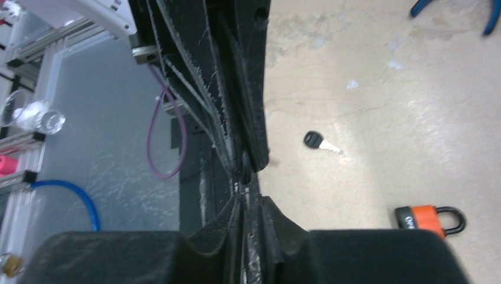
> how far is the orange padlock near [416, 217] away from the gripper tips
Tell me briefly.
The fingertips are 26 centimeters from the orange padlock near [416, 217].
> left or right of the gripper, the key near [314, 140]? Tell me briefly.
Should be right.
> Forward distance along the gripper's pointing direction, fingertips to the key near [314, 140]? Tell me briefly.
20 centimeters along the approach axis.
